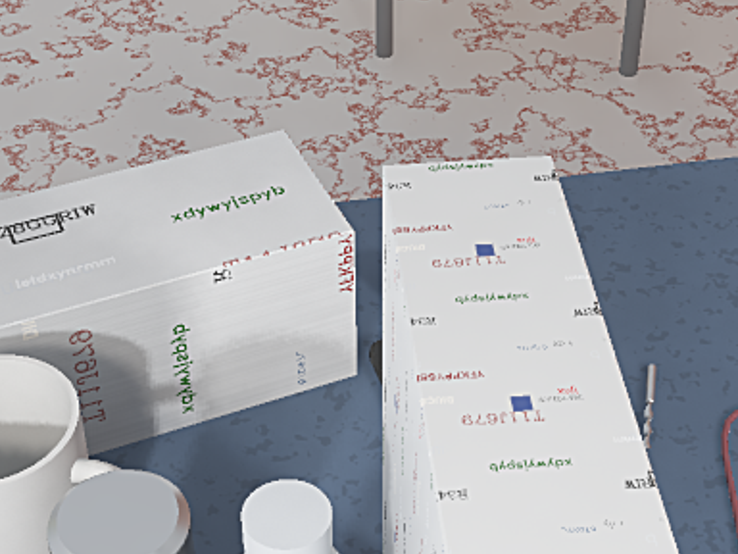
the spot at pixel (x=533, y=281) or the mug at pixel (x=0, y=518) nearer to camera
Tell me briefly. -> The spot at pixel (x=533, y=281) is in front.
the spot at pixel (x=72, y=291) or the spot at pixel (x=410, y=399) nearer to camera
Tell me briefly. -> The spot at pixel (x=410, y=399) is in front.
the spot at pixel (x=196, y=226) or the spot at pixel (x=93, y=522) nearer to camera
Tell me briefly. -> The spot at pixel (x=93, y=522) is in front.
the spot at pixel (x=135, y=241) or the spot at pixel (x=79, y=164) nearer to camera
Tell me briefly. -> The spot at pixel (x=135, y=241) is in front.
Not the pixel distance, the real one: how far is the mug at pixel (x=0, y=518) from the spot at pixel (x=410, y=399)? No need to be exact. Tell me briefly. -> Just about 10 inches.
